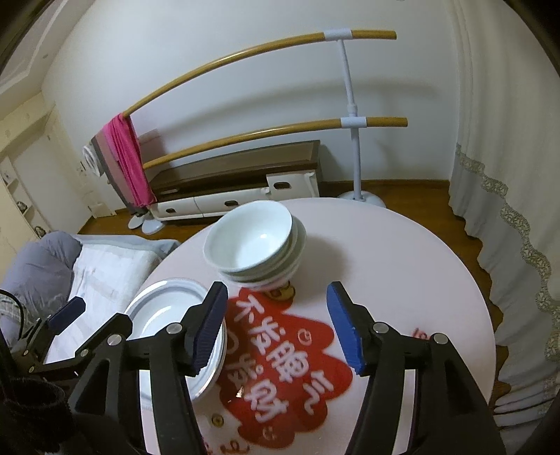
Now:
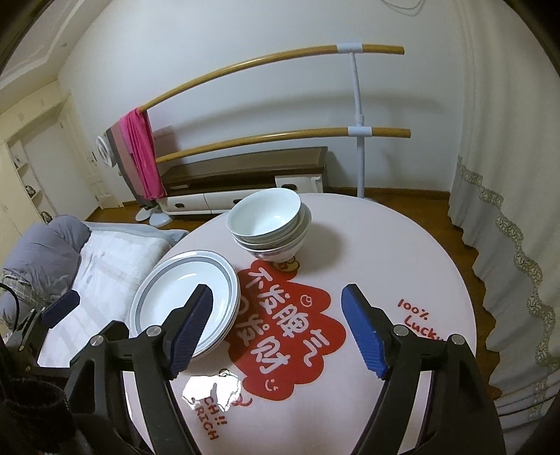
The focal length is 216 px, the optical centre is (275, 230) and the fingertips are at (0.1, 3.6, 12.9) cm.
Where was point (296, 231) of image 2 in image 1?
[290, 257]
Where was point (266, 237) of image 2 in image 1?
[254, 269]
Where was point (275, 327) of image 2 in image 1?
[270, 370]
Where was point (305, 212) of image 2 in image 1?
[298, 231]
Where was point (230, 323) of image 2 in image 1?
[220, 362]
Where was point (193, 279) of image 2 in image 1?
[170, 312]
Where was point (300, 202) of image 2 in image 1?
[292, 218]
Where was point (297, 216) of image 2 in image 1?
[289, 238]
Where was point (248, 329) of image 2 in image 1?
[239, 371]
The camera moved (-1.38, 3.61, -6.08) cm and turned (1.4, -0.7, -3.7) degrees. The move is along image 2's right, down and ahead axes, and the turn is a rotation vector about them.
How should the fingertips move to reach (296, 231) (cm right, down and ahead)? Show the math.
Same point in image 1: (290, 257)
Lens distortion: small
With the camera's turn undone = (290, 257) rotated by (-1.4, 0.7, 3.7) degrees = (291, 263)
Parallax in y = 263 - 231 = 32 px
Pixels from centre = 263 - 230 = 33 px
Depth = (focal length × move down - pixels from centre × move ahead) / parallax = (216 × 3.61 - 33 × (-6.08)) / 32 = (779.76 - (-200.64)) / 32 = 980.4 / 32 = 30.6 cm
Right of the camera = (x - centre x) × depth / focal length = (296 - 275) × 30.6 / 216 = 3.0 cm
Down from the camera = (y - centre y) × depth / focal length = (231 - 230) × 30.6 / 216 = 0.1 cm
From the fingertips = (right, down, depth) - fingertips = (3.0, 0.1, 30.6) - (0.1, 3.6, 12.9) = (2.9, -3.5, 17.7) cm
Is that point where the fingertips would close? no
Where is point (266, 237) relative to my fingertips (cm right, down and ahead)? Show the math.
Same point in image 1: (254, 269)
Lens distortion: small
With the camera's turn undone = (254, 269) rotated by (-1.4, 0.7, 3.7) degrees = (254, 273)
Parallax in y = 273 - 237 = 36 px
Pixels from centre = 273 - 230 = 43 px
Depth = (focal length × move down - pixels from centre × move ahead) / parallax = (216 × 3.61 - 43 × (-6.08)) / 36 = (779.76 - (-261.44)) / 36 = 1041.2 / 36 = 28.9 cm
Right of the camera = (x - centre x) × depth / focal length = (266 - 275) × 28.9 / 216 = -1.2 cm
Down from the camera = (y - centre y) × depth / focal length = (237 - 230) × 28.9 / 216 = 0.9 cm
From the fingertips = (right, down, depth) - fingertips = (-1.2, 0.9, 28.9) - (0.1, 3.6, 12.9) = (-1.3, -2.7, 16.0) cm
Is that point where the fingertips would close? no
